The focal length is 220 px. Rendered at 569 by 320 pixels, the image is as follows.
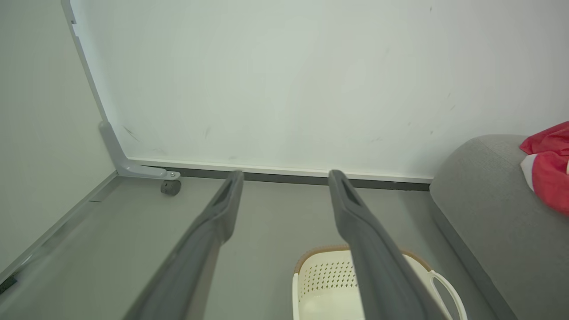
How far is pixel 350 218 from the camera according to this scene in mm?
85

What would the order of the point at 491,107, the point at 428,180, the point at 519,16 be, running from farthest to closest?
the point at 428,180 → the point at 491,107 → the point at 519,16

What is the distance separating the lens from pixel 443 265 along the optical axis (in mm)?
609

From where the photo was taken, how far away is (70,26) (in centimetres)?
49.7

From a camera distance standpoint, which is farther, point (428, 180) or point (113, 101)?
point (428, 180)

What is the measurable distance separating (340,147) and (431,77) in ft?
1.091

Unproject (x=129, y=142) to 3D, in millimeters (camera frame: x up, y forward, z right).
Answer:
(93, 737, -549)

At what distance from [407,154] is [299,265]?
1.919 feet

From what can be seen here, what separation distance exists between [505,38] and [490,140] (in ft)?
0.946

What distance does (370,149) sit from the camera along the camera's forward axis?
0.759 meters

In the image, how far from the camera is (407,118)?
0.691 metres

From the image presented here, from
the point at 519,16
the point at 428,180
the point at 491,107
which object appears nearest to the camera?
the point at 519,16

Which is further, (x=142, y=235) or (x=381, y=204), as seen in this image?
(x=381, y=204)

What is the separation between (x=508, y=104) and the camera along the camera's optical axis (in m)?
0.660

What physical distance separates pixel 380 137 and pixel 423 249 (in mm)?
377

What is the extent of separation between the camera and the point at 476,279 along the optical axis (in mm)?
530

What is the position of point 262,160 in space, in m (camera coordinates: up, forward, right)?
(0.031, 0.783, -0.085)

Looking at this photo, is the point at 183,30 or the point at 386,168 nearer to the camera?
the point at 183,30

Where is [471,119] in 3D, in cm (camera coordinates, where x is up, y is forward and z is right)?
(16.2, 69.1, 61.1)

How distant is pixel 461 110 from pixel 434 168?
0.743ft

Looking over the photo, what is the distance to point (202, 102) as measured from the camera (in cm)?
66.1

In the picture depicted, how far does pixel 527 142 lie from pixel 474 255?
11.91 inches

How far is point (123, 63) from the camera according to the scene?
0.594 m
